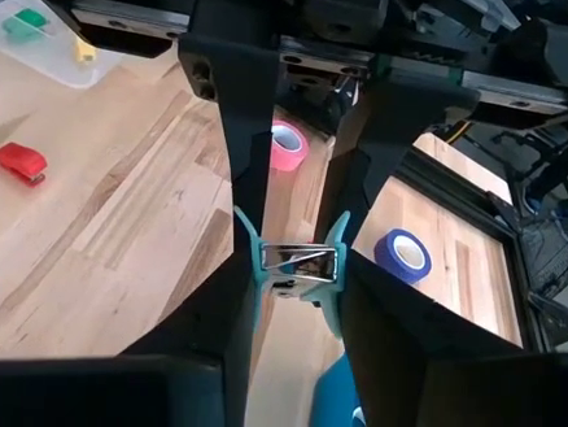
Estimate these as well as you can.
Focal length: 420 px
Would pushing the blue tape roll near (402, 257) toward the pink tape roll near (291, 147) send it rightward in this image? Return JSON.
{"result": "no"}
Sweeping your gaze from the left side of the picture, which of the pink tape roll near (291, 147) or the blue tape roll near (402, 257) would you notice later? Return JSON.
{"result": "the blue tape roll"}
Turn the image upside down: which of the blue tape roll near (402, 257) or the pink tape roll near (291, 147) would now appear higher? Return JSON.
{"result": "the blue tape roll"}
If this photo were turned upside down, which would then appear higher in it: the blue tape roll near (402, 257) or the pink tape roll near (291, 147)? Return JSON.
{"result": "the blue tape roll"}
